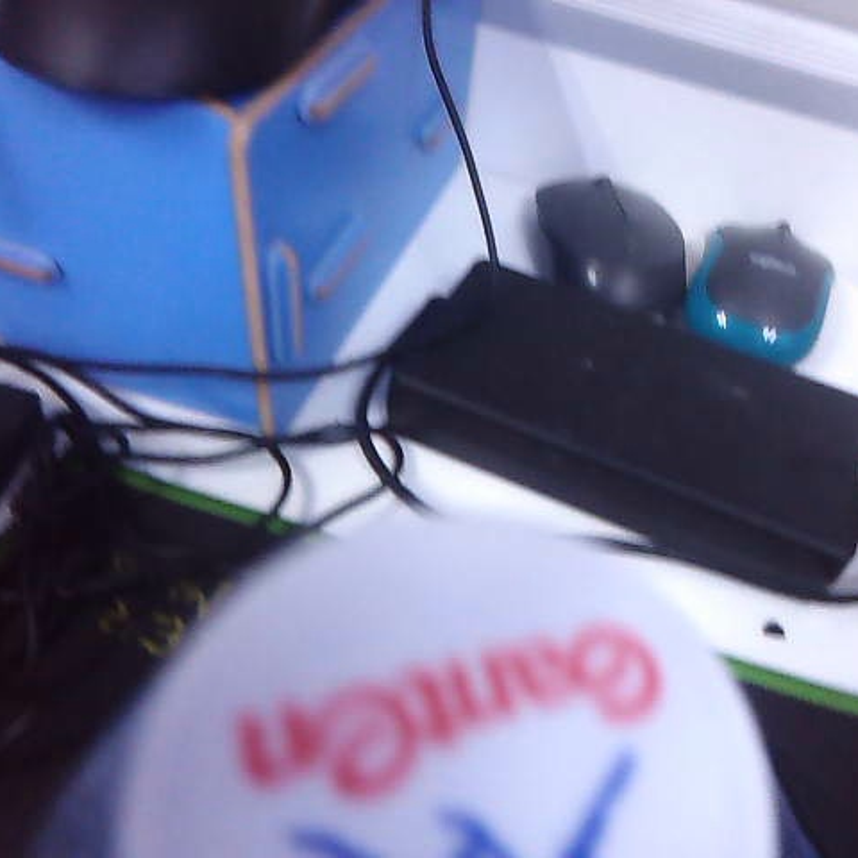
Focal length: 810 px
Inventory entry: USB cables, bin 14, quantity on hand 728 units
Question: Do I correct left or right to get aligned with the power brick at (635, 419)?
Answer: Right.

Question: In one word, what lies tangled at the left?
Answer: Cables

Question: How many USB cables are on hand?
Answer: There are 728 units on hand.

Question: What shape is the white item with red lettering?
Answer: Round

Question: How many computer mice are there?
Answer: Two mice

